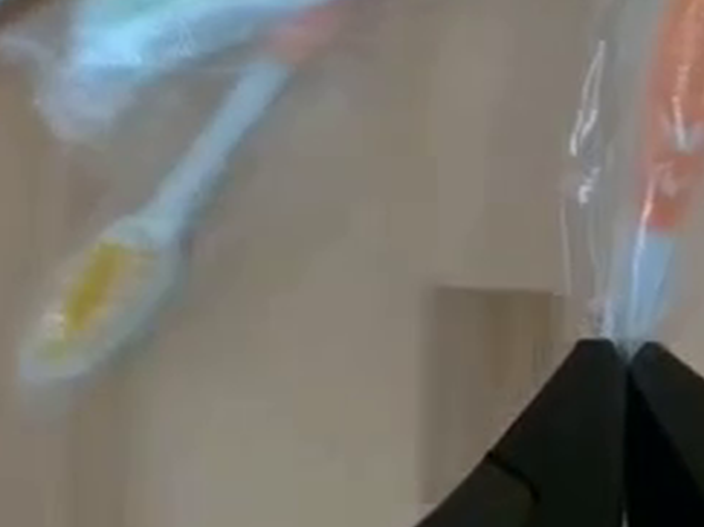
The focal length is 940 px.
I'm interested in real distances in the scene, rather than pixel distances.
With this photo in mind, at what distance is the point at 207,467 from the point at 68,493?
0.028 meters

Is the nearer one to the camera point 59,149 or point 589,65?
point 589,65

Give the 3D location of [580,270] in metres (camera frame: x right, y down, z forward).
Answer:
(0.038, 0.001, 0.154)

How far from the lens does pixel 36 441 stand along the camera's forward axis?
7.39 inches

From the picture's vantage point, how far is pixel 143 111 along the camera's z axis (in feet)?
0.548

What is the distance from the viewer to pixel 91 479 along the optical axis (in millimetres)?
186

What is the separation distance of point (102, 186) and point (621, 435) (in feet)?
0.393

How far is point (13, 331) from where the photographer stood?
18.4 centimetres

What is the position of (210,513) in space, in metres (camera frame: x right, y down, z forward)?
(-0.025, 0.045, 0.181)

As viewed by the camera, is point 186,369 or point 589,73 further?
point 186,369

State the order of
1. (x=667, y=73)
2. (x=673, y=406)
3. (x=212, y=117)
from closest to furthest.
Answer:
(x=673, y=406), (x=667, y=73), (x=212, y=117)

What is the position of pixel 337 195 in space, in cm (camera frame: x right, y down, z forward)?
(-0.2, -1.2, 16.3)

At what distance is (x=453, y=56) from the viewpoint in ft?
0.502

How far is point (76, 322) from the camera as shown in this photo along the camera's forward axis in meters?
0.179

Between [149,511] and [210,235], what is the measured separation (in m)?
0.053

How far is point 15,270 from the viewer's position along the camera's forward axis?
0.182m

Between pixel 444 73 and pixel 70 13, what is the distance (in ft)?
0.202

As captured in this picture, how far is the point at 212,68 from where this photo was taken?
159 millimetres

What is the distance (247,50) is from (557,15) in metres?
0.050

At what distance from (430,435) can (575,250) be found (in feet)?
0.137

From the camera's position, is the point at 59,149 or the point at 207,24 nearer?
the point at 207,24

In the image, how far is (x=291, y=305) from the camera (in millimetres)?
169

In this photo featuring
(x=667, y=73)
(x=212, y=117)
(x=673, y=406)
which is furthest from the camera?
(x=212, y=117)
